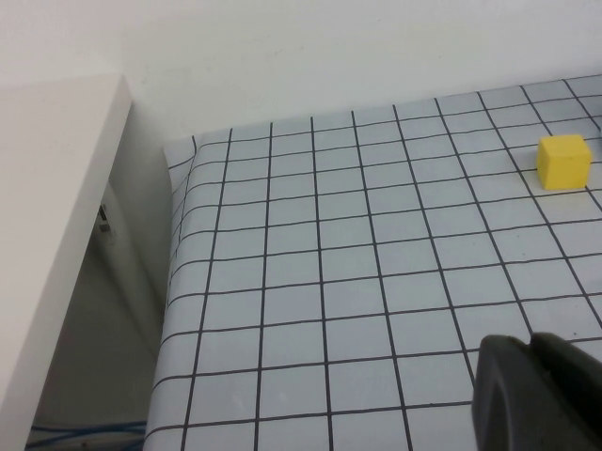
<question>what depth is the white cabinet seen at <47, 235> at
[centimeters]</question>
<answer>44.4 cm.</answer>
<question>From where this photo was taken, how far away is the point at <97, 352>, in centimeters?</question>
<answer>95.8 cm.</answer>
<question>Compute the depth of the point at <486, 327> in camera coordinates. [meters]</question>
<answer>0.426 m.</answer>
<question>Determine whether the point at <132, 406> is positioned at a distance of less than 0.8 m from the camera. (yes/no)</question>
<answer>No.</answer>
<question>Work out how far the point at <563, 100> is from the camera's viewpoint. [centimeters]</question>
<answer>65.6 cm.</answer>
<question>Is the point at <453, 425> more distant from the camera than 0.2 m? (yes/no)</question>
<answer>Yes.</answer>
